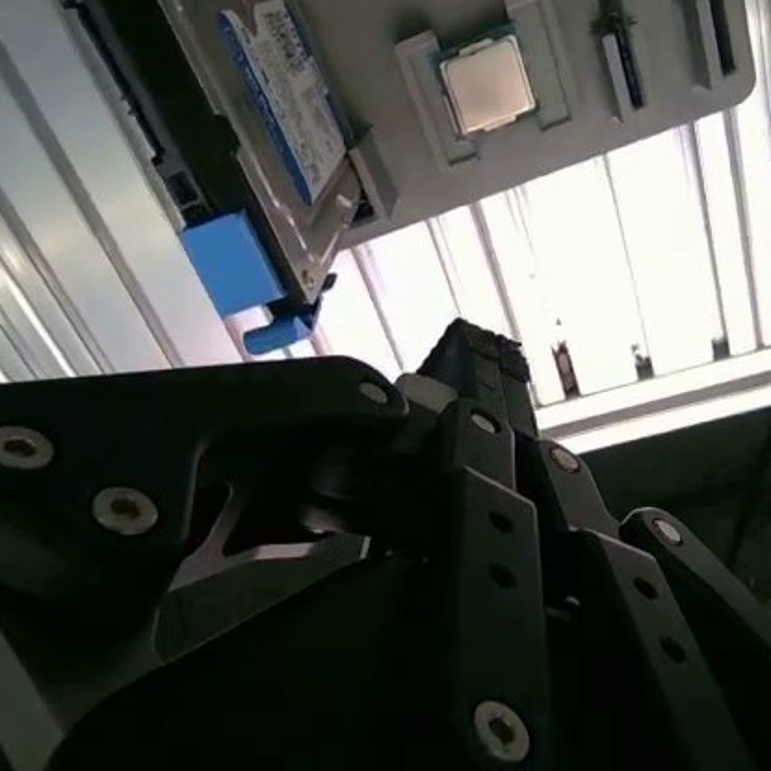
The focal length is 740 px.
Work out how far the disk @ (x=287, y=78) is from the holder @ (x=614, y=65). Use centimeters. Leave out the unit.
12.9
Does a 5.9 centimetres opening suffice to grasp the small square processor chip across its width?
Yep.
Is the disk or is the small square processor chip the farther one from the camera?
small square processor chip
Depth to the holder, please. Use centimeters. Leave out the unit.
28.8
